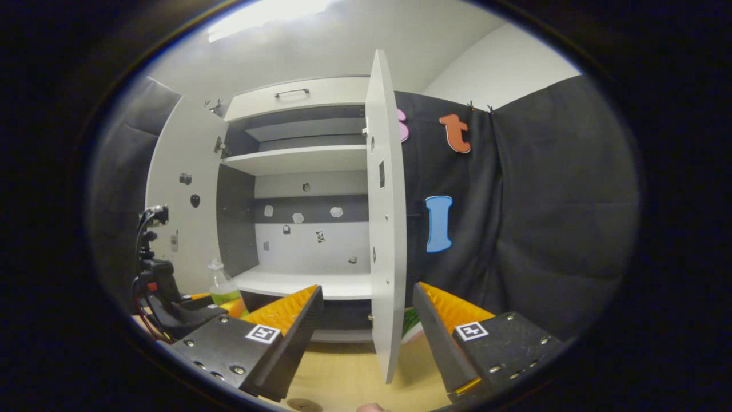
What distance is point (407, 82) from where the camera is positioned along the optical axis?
185.6 centimetres

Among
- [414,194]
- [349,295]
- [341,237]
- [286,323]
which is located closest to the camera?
[286,323]

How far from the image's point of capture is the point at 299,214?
0.72 meters

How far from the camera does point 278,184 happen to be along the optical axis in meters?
0.71

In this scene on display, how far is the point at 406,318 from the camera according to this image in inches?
23.26

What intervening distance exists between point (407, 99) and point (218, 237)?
3.797 feet

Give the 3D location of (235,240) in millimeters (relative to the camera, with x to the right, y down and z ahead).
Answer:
(-461, 117, 517)

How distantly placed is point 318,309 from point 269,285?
0.47 metres

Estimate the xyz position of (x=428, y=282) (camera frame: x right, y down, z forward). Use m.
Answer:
(0.325, 0.437, 0.869)

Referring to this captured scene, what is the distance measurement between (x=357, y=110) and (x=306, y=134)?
0.955ft

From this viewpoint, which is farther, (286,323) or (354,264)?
(354,264)

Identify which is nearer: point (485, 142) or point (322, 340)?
point (322, 340)

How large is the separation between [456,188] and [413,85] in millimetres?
2104

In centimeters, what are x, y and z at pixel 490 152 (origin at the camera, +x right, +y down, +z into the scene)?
(75.5, -40.1, 87.9)

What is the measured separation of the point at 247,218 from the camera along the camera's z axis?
0.62 m

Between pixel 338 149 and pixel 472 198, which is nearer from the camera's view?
pixel 338 149

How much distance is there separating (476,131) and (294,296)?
1223 mm

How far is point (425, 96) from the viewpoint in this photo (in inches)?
34.50

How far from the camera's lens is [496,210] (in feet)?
2.89

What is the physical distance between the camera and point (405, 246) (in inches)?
7.73

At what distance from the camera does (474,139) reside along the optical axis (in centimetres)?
88.2

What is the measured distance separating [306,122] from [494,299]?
4.836 ft

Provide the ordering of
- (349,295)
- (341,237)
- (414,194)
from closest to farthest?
(349,295)
(341,237)
(414,194)
